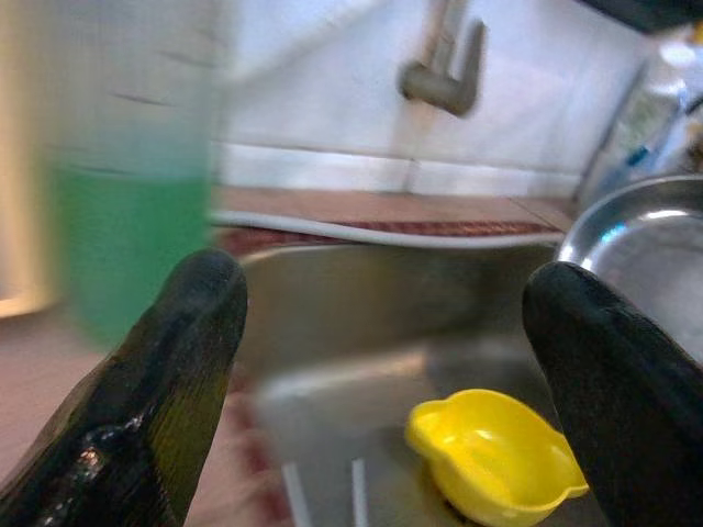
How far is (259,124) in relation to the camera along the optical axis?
0.356m

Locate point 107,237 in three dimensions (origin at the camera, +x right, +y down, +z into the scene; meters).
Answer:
(-0.092, -0.010, 0.164)

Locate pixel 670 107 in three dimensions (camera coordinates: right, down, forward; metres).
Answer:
(0.305, -0.154, 0.422)

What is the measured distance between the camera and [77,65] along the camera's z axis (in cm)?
13.5

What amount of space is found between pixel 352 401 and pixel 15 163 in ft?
1.050

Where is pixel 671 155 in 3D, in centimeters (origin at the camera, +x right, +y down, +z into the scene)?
(38.2, -13.3, 52.6)

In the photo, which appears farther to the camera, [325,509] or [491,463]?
[491,463]

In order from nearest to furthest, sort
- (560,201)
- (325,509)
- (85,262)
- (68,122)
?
(68,122)
(85,262)
(325,509)
(560,201)

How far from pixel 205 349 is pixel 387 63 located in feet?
1.194

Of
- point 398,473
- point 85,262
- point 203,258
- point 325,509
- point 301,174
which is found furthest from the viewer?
point 301,174

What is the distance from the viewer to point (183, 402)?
0.219 ft

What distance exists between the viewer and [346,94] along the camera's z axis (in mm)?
378

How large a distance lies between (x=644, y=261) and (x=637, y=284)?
0.019 metres

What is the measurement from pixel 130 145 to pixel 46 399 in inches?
3.98

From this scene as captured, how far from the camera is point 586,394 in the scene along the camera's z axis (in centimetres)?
7.7

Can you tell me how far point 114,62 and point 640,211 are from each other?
1.198ft

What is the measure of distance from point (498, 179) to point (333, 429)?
1.135ft

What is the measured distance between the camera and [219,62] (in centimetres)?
15.6

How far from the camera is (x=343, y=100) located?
1.246ft

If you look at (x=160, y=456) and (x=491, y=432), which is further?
(x=491, y=432)

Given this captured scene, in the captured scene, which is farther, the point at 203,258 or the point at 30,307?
the point at 30,307

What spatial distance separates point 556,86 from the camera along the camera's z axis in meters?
0.494

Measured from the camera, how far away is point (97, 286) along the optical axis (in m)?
0.175
